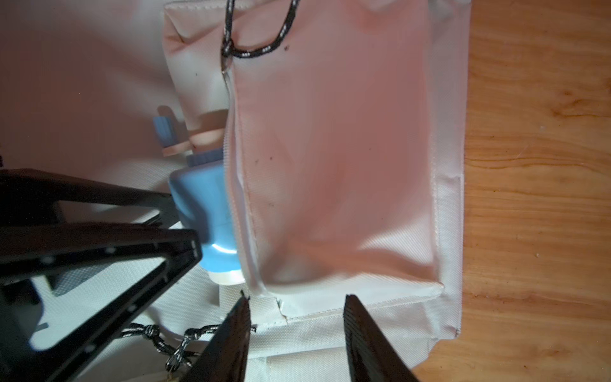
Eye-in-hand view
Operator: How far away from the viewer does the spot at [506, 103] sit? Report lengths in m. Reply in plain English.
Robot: Seen from the camera, the spot at [506, 103] lies at a depth of 0.177 metres.
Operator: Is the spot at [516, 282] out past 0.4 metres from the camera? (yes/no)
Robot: no
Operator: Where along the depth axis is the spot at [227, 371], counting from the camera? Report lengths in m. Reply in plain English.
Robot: The z-distance from the camera to the spot at [227, 371] is 0.066 metres.
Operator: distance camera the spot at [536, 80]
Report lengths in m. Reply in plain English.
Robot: Looking through the camera, the spot at [536, 80] is about 0.174 metres away.
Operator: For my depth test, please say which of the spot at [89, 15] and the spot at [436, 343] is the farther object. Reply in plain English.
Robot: Checking the spot at [89, 15] against the spot at [436, 343], the farther from the camera turns out to be the spot at [436, 343].
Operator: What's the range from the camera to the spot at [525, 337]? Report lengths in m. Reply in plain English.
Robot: The spot at [525, 337] is at a depth of 0.221 metres.
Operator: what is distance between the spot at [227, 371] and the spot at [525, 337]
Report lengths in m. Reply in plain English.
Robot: Between the spot at [227, 371] and the spot at [525, 337], the distance is 0.314 metres.
